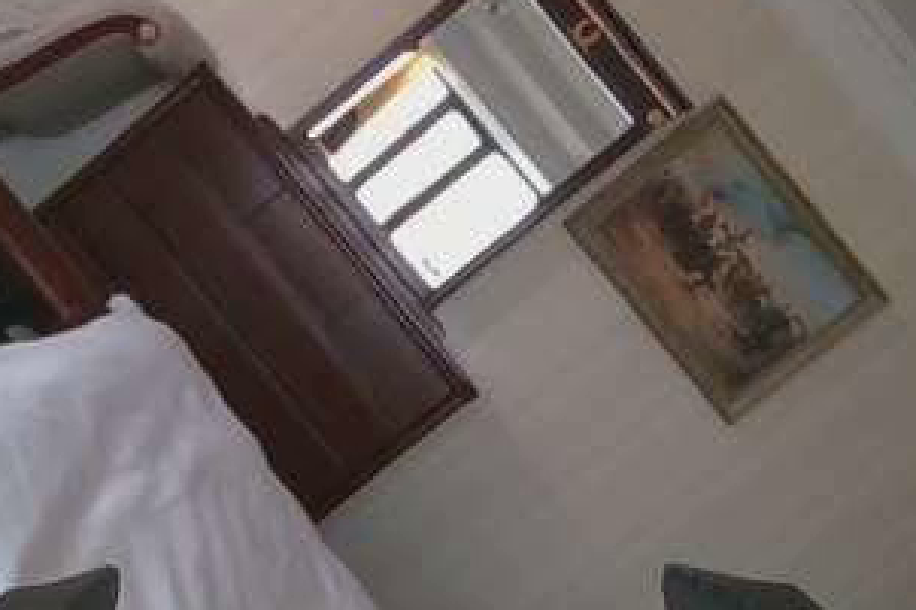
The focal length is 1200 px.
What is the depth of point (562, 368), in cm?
370.9
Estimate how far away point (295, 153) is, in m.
3.455
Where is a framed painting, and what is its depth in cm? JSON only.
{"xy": [705, 238], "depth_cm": 365.5}
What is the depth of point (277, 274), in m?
3.276
